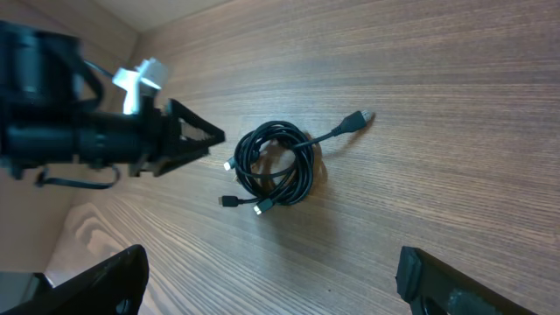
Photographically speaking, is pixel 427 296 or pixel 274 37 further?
pixel 274 37

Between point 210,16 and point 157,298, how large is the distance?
61.7 centimetres

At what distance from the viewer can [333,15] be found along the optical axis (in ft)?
1.456

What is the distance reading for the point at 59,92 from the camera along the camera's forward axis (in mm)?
256

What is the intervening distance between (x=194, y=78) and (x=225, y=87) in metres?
0.123

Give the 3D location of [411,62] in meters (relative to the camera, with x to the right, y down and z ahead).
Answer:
(0.165, -0.115, 0.345)

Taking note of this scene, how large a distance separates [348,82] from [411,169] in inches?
5.91

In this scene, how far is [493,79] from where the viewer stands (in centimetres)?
28.7

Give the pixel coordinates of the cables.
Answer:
(304, 171)

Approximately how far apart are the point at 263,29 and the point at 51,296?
1.815ft

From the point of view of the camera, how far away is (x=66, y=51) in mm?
256

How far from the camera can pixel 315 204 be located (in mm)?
365

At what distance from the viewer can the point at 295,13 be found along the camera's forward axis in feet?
1.636

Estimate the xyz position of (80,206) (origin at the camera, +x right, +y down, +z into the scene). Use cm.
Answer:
(-55.9, 14.0, 80.2)

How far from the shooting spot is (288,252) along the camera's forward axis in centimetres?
36.6

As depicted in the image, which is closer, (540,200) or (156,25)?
(540,200)

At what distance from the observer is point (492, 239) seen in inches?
9.85

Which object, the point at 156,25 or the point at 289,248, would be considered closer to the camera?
the point at 289,248
